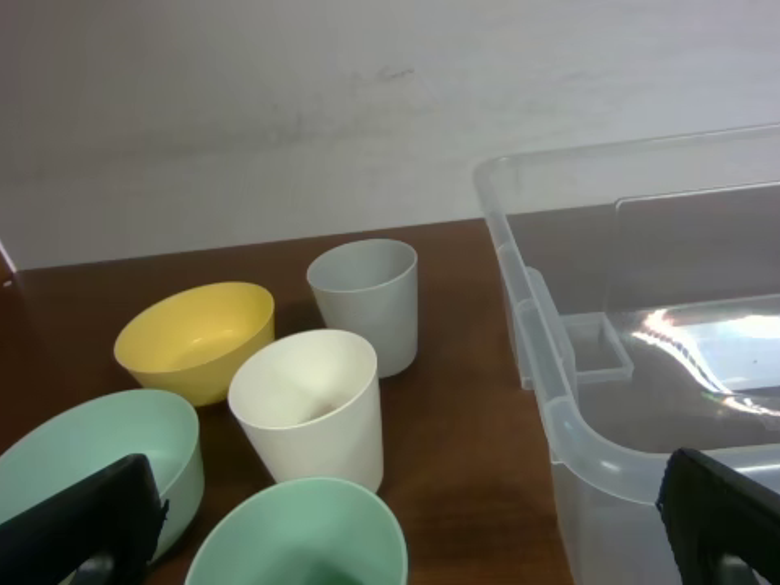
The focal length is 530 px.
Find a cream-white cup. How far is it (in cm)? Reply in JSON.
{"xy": [304, 387], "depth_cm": 30.9}
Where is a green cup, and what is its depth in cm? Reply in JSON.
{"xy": [311, 533], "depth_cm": 21.5}
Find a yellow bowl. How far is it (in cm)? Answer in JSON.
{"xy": [184, 343], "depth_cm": 44.4}
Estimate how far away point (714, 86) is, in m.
0.547
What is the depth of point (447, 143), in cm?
58.0
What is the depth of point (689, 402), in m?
0.325
